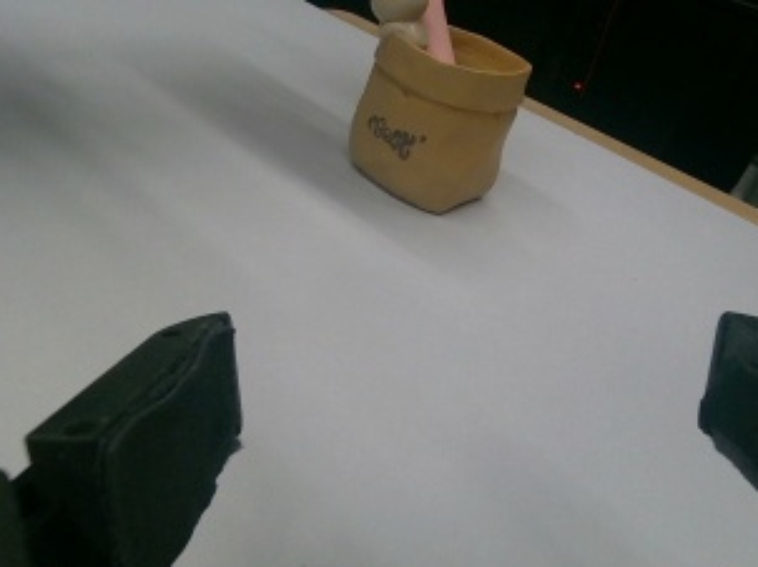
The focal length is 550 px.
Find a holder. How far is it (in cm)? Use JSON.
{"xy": [437, 116], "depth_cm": 26.1}
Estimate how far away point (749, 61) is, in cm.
142.8
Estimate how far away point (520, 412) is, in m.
0.196
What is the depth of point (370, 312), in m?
0.220
